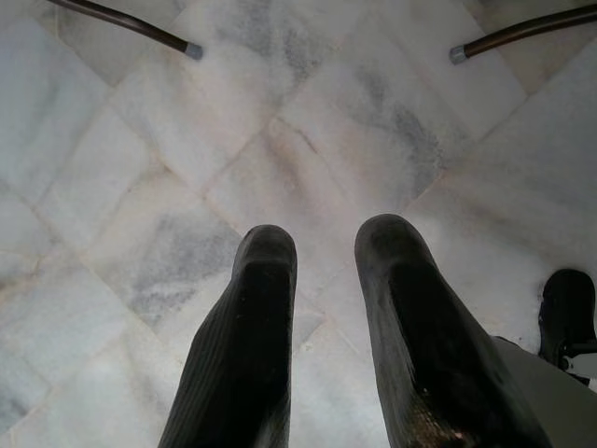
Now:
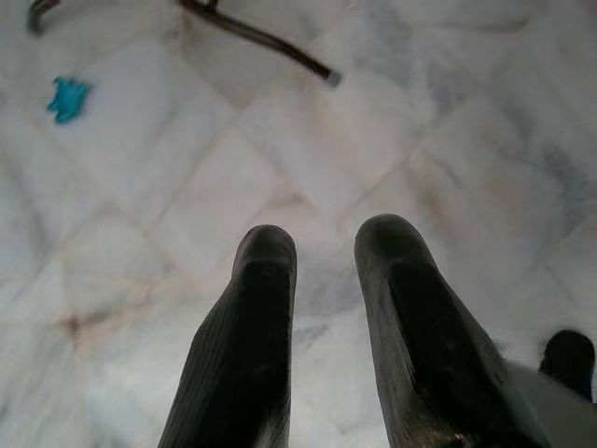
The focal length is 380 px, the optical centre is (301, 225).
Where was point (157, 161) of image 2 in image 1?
[42, 140]
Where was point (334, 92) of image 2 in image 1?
[198, 66]
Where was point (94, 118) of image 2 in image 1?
out of view
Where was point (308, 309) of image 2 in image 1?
[177, 275]
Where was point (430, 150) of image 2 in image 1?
[287, 118]
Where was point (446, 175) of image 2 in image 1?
[302, 141]
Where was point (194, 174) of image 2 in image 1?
[74, 151]
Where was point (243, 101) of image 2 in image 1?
[116, 78]
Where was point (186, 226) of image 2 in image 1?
[68, 201]
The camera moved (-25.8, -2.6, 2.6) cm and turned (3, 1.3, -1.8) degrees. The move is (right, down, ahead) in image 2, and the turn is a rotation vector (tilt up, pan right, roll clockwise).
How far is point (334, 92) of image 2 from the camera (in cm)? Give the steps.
In image 1: (198, 66)
Lens distortion: small
Corrected for the turn = (198, 66) rotated by (-3, -1.3, 1.8) degrees = (196, 85)
Disparity in x = 196 - 334 = -138 px
Pixels from centre = 196 - 301 = -105 px
Depth = (focal length × move right - pixels from centre × move ahead) / disparity = (380 × (-25.8) - (-105) × 2.6) / (-138) = (-9804 - (-273)) / (-138) = -9531 / (-138) = 69.1 cm
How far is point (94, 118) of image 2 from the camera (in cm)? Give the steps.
In image 1: out of view, so can't triangulate
Depth ≈ 78.3 cm
